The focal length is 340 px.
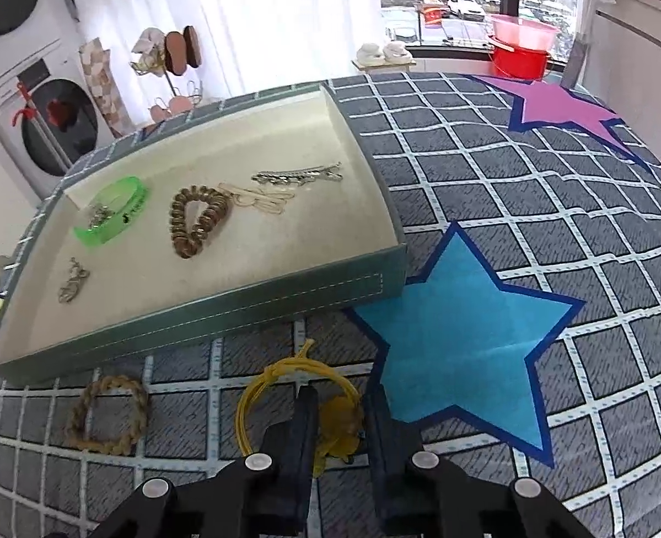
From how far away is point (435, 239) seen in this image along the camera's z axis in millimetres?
182

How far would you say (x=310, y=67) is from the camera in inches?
61.39

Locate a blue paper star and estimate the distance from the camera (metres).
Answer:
[463,333], 0.144 metres

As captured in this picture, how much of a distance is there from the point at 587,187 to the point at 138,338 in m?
0.306

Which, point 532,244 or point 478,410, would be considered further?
point 532,244

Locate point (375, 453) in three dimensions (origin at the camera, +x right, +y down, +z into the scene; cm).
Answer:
(1.2, 4.8, 7.9)

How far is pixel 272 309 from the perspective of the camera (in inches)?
5.90

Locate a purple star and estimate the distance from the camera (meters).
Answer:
(557, 106), 0.281 meters

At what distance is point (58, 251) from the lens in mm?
247

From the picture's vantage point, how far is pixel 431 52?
1.532 metres

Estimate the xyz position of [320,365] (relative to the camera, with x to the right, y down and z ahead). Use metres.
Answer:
(-0.004, 0.039, 0.135)

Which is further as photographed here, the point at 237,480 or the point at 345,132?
the point at 345,132

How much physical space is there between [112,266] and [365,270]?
188 millimetres

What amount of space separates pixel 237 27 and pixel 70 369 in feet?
5.814

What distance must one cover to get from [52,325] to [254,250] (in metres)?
0.172

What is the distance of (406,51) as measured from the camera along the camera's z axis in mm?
1348

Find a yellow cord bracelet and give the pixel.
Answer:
(287, 377)

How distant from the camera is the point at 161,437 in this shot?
0.132 m

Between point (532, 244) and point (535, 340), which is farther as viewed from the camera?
point (532, 244)

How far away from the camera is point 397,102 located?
11.63 inches
